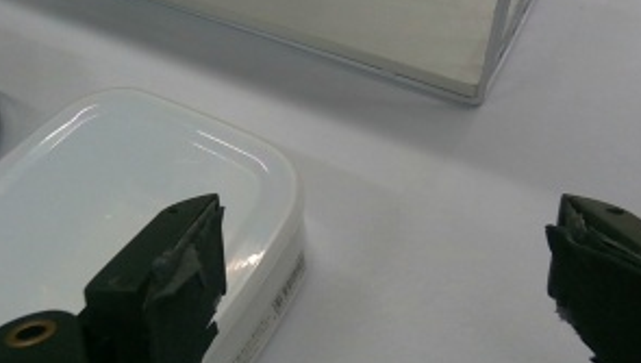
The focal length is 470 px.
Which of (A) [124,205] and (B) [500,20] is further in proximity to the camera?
(B) [500,20]

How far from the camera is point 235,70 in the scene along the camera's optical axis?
318mm

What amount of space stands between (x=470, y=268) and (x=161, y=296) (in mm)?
177

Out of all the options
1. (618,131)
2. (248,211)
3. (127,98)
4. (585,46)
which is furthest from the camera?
(585,46)

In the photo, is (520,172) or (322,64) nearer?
(520,172)

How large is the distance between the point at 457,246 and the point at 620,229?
0.15 m

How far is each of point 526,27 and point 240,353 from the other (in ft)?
0.90

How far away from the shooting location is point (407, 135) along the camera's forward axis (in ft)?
0.89

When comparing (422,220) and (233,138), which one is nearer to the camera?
(233,138)

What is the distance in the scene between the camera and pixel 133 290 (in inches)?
2.62

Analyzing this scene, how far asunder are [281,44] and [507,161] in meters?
0.17

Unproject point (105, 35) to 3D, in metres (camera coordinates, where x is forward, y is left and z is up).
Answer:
(0.356, 0.156, 0.106)

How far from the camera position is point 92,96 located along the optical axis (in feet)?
0.72

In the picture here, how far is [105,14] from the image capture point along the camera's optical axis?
371 mm

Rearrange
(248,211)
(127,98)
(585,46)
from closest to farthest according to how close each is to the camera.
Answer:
(248,211)
(127,98)
(585,46)

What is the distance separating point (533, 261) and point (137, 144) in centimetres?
18.4

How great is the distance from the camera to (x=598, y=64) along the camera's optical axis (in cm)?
28.6

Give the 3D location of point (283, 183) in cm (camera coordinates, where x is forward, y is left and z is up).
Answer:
(17.8, 1.3, -0.1)

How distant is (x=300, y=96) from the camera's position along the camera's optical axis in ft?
0.97

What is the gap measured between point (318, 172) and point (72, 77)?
0.19 m

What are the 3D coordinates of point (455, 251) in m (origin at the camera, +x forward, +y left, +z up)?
(0.225, -0.065, -0.034)

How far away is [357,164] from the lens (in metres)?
0.26

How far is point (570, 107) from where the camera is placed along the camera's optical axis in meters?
0.27
